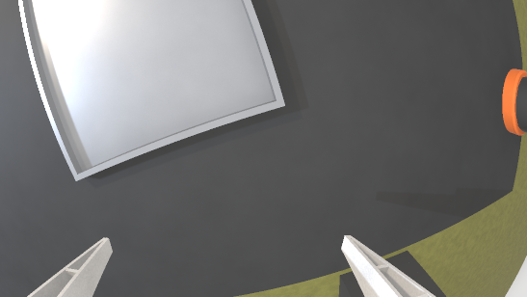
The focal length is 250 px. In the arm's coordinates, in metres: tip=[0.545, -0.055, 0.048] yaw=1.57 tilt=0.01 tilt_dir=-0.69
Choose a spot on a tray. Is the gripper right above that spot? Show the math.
Tray: at (142, 47)
Going straight down, the gripper lands at: (226, 170)
Gap right in the picture: about -0.062 m
Gap up in the picture: about 0.096 m
Picture right, in the arm's axes = (cos(yaw), sin(yaw)) = (cos(1.57), sin(1.57)) = (0.001, 1.000)
Picture up, in the arm's axes = (-sin(yaw), cos(yaw)) = (-1.000, 0.001)
Move = gap right * picture right + gap up * picture up = -0.062 * (0.001, 1.000) + 0.096 * (-1.000, 0.001) = (-0.096, -0.062) m
Goal = tip + move = (0.545, -0.055) + (-0.096, -0.062) = (0.449, -0.117) m
Distance to move = sqrt((-0.096)^2 + (-0.062)^2) = 0.114 m
Lined up (within 0.02 m)? 0.114 >= 0.02, so no
